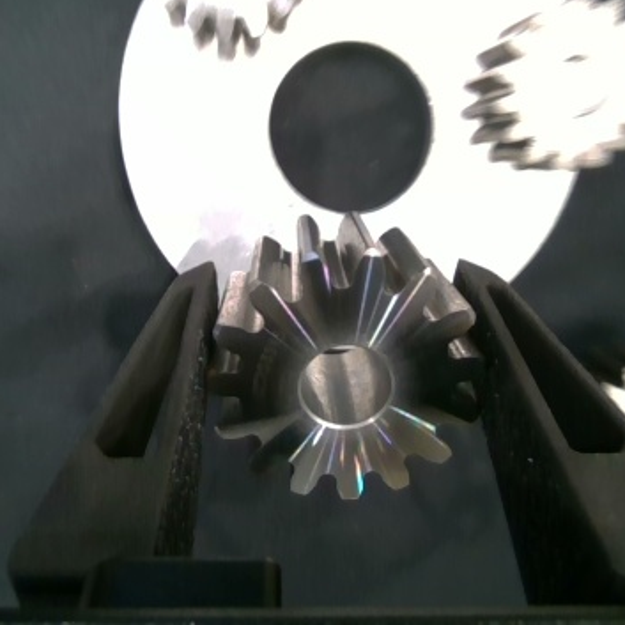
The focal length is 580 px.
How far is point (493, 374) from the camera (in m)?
0.098
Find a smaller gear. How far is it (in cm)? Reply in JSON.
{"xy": [231, 15], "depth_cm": 15.6}
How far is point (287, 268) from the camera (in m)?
0.108
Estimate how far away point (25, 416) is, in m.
0.198
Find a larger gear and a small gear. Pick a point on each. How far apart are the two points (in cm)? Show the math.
Larger gear: at (346, 321), depth: about 10.2 cm
Small gear: at (569, 78), depth: about 14.4 cm
Gap across the image: about 8.6 cm
Depth gap = 14.4 - 10.2 = 4.2 cm
Distance = sqrt(gap across the image^2 + depth gap^2) = sqrt(8.6^2 + 4.2^2) = 9.6 cm
